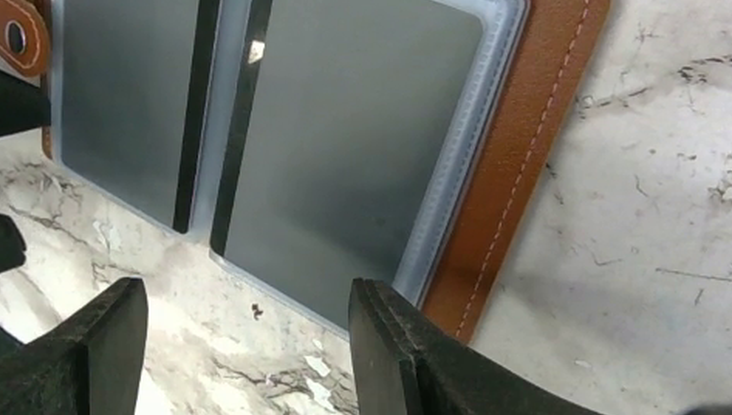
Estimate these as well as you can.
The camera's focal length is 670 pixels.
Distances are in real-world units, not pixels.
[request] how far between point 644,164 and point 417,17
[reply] My estimate is 5.3 cm.
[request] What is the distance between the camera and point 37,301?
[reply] About 27.5 cm.
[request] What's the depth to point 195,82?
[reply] It's roughly 17.0 cm from the lens.
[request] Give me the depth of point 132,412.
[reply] About 12.5 cm from the camera.
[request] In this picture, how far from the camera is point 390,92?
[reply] Looks like 14.7 cm.
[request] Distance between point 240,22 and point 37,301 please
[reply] Roughly 18.4 cm in a straight line.
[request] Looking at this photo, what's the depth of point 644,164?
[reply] Somewhere near 13.9 cm.
